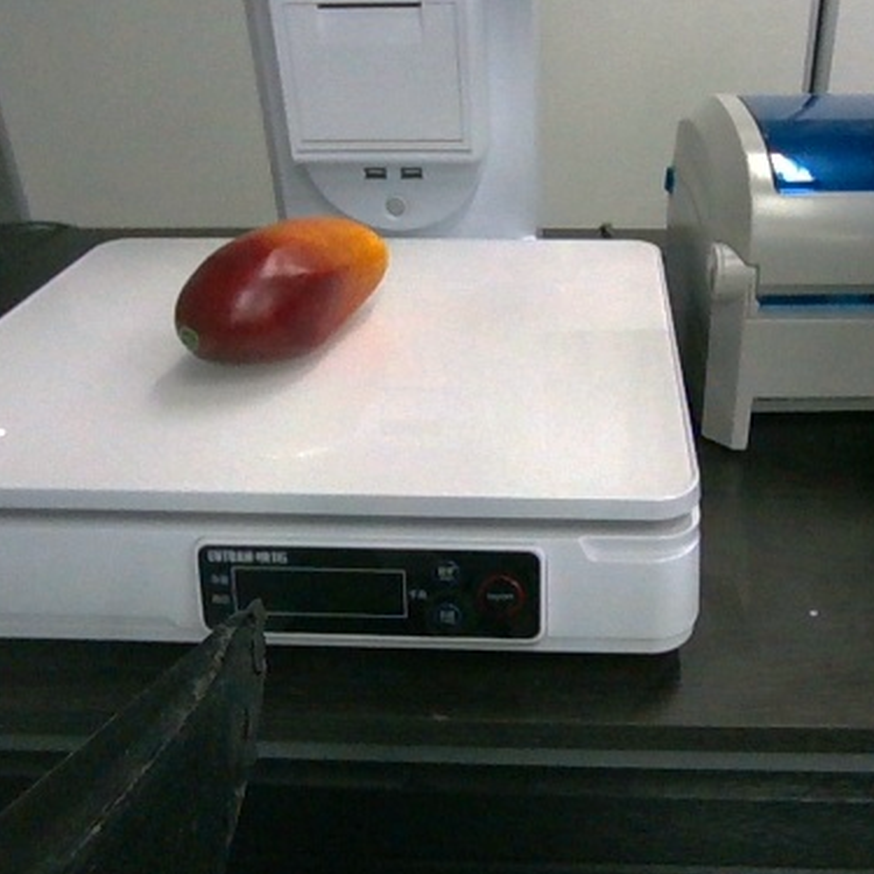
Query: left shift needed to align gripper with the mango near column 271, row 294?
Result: yes
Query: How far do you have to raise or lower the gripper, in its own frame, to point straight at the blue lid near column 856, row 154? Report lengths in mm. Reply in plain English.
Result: For the arm to point straight at the blue lid near column 856, row 154, its up/down shift in the gripper's frame is 51 millimetres down.
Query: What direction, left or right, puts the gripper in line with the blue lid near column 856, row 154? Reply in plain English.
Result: Measured against the claw, the blue lid near column 856, row 154 lies right.
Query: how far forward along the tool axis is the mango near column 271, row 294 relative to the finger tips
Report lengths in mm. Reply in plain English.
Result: Measured along the approach axis, the fingertips are short of the mango near column 271, row 294 by 310 millimetres.
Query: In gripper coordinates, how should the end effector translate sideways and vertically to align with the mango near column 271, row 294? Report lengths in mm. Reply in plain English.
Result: To center the mango near column 271, row 294 on the tool axis, the gripper moves 136 millimetres left and 87 millimetres down.
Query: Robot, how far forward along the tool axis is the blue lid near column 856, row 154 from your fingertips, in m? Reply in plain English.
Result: The forward distance from the fingertips along the gripper's axis to the blue lid near column 856, row 154 is 0.417 metres.
